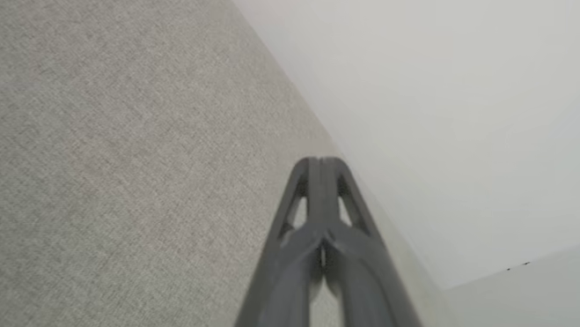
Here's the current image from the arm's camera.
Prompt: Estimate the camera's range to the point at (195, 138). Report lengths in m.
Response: Estimated at 0.279 metres.

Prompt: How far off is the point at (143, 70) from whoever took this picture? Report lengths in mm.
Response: About 266 millimetres from the camera.

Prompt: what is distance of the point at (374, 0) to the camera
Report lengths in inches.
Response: Roughly 22.6 inches.

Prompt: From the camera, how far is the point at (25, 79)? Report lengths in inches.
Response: About 7.9 inches from the camera.

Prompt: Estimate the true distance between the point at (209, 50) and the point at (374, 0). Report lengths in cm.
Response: It's about 32.7 centimetres.

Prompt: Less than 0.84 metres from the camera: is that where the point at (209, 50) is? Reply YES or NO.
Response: YES

